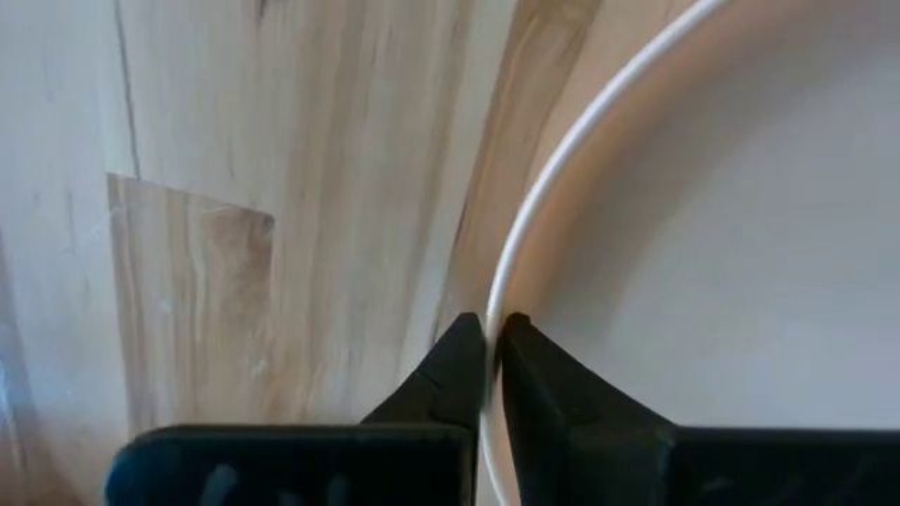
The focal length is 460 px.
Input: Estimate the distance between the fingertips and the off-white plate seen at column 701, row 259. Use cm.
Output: about 5.1cm
